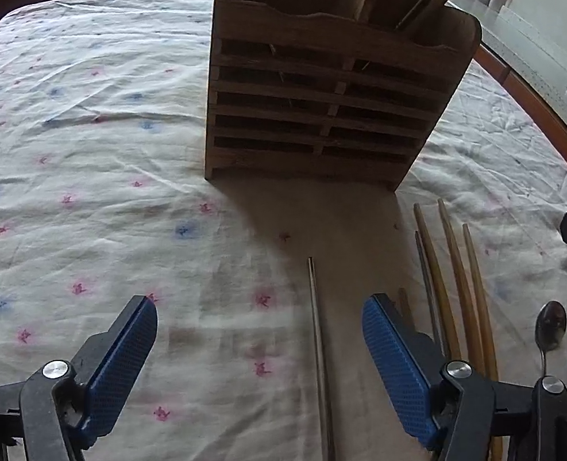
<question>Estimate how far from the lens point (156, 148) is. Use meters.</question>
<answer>0.228 m</answer>
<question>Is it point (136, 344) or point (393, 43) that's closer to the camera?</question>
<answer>point (136, 344)</answer>
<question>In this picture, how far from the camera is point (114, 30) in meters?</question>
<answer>0.323 m</answer>
